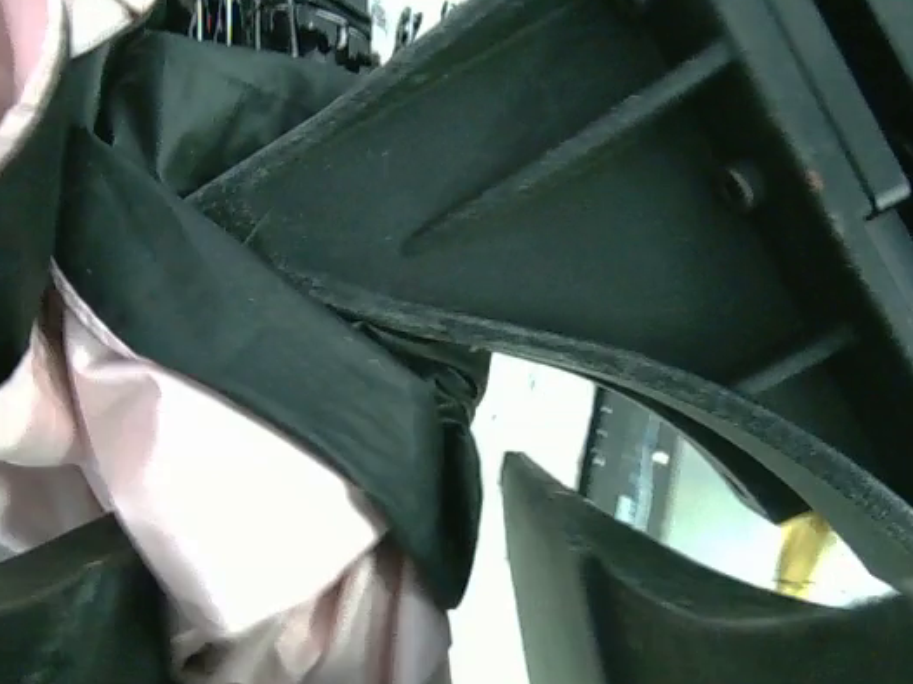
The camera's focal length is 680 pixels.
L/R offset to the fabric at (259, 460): left: 0.5 inches
